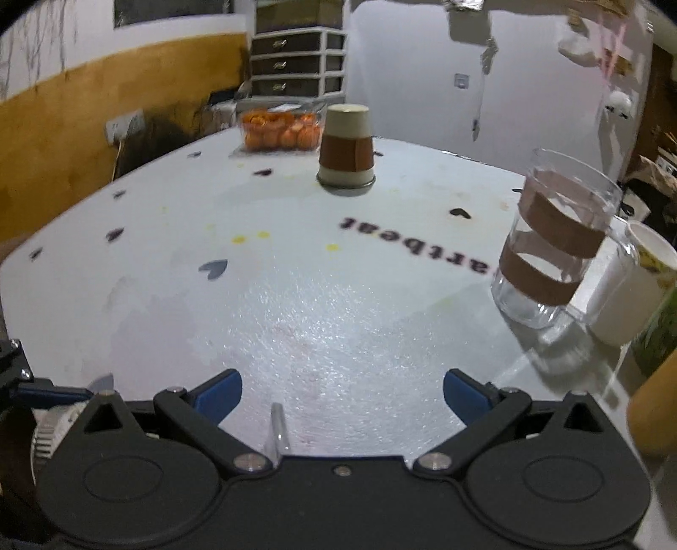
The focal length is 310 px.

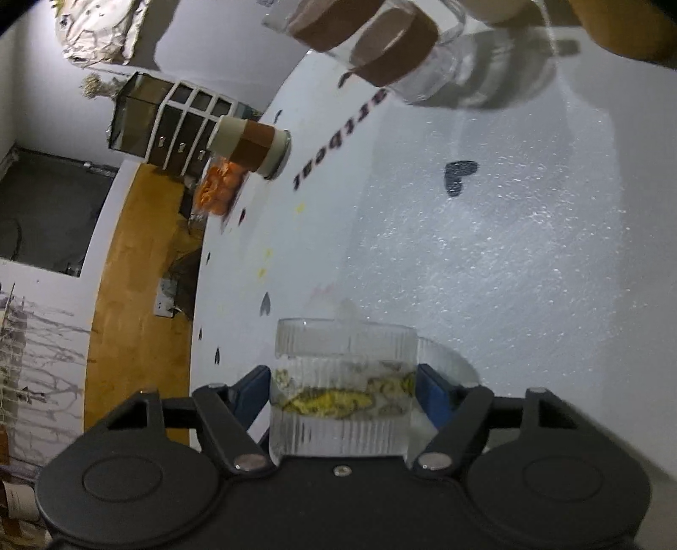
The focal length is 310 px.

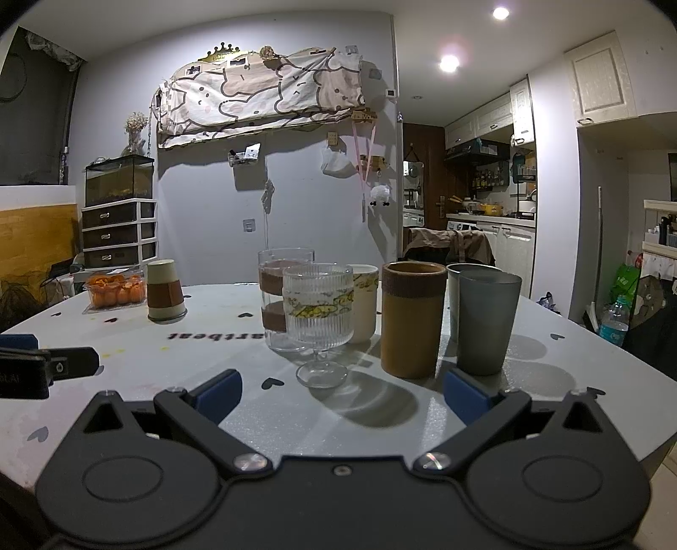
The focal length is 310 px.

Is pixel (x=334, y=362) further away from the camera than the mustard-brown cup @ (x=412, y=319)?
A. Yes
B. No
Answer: A
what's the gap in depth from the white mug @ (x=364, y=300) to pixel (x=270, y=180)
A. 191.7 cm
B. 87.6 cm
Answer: B
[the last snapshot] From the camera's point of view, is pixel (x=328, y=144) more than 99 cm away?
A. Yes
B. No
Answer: A
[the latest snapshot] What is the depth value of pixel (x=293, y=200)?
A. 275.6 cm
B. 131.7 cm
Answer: B
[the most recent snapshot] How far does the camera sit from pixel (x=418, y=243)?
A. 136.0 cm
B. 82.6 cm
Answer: A
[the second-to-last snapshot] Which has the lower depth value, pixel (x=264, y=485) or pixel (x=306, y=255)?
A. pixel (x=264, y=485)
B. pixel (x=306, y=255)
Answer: A
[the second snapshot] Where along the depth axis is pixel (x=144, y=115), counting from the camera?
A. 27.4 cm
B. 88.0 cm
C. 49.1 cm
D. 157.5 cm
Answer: B
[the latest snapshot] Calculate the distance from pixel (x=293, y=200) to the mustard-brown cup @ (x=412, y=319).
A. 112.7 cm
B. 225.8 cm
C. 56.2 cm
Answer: A
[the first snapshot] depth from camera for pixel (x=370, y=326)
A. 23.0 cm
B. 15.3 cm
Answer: A
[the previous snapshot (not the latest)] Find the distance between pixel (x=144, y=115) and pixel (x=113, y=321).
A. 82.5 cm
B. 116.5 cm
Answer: A
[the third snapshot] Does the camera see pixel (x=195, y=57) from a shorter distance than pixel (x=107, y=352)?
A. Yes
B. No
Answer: B
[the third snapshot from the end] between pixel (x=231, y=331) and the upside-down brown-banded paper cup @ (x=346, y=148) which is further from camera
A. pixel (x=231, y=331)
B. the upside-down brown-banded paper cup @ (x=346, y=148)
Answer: B
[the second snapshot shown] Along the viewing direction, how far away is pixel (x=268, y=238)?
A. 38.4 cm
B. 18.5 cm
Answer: A
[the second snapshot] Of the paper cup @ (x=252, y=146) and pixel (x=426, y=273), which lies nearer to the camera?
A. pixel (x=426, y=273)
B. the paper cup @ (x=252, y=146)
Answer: A
